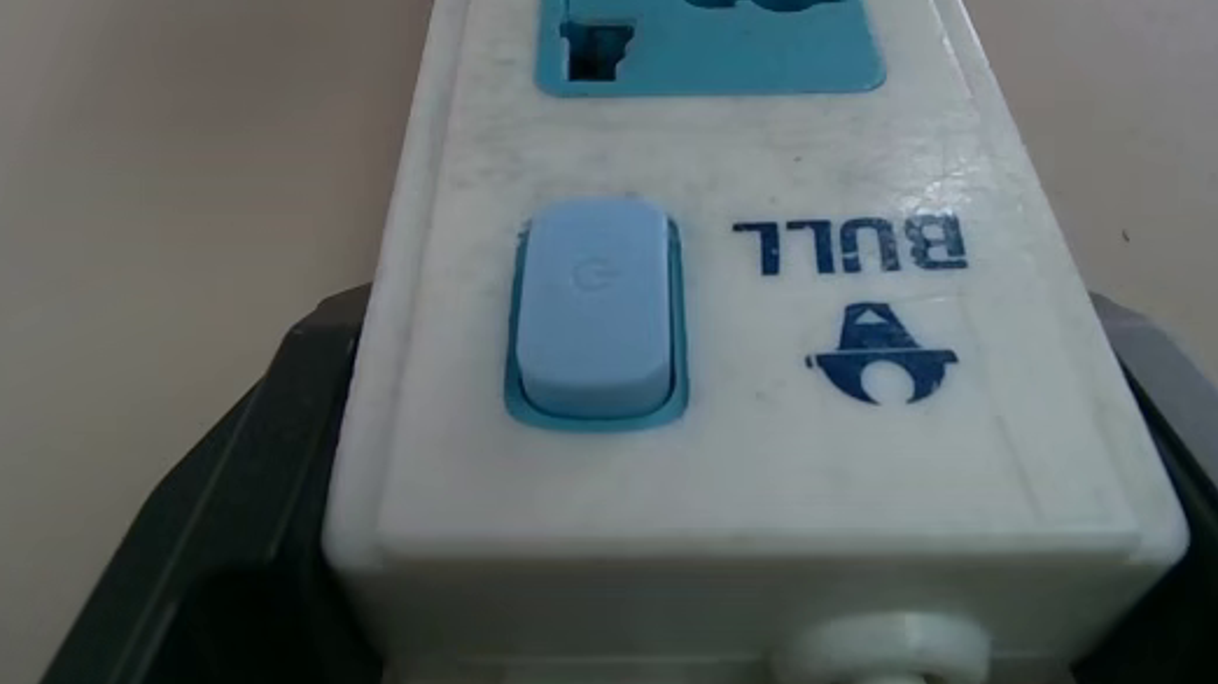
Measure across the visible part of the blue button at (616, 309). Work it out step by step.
Physical size ≈ 1.1 cm
Edges: (519, 309), (670, 309)
Size in the image = 670 - 519 = 151 px
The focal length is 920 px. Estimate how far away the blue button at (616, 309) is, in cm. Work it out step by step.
Depth = focal length * physical size / size in the image = 920 * 1.1 / 151 = 6.7 cm
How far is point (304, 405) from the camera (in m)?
0.072
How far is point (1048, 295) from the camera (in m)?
0.069
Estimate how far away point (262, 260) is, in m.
0.115
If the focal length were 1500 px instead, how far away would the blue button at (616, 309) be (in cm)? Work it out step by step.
Depth = focal length * physical size / size in the image = 1500 * 1.1 / 151 = 10.9 cm
